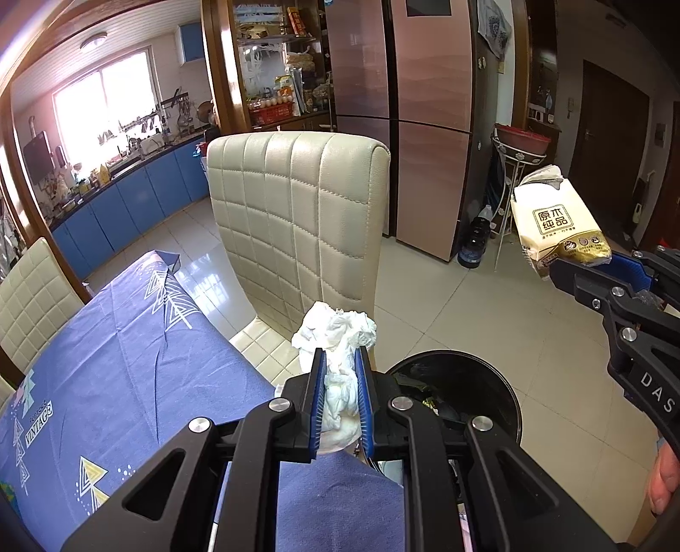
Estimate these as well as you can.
(1) The point at 274,240 is how far from the camera?
Solution: 41.9 cm
(2) What's the distance from my viewpoint to the point at 405,108?
Solution: 104.4 cm
(3) For this image, determine the depth of the point at 384,480.
Solution: 19.8 cm
(4) How far from the camera would you say the point at 424,349 is?
Solution: 111.8 cm
(5) What's the z-distance of the point at 159,306 from the camera?
Solution: 36.9 cm
(6) the point at 505,240 further than 78 cm from cam
Write 1 for yes and 0 for no.
Solution: 1
(7) the camera and the point at 486,271 less than 200 cm apart? Write 1 for yes and 0 for no.
Solution: 1
(8) Not the pixel distance, the real one: how far is the point at 159,306 from the point at 274,240?
Solution: 23.4 cm
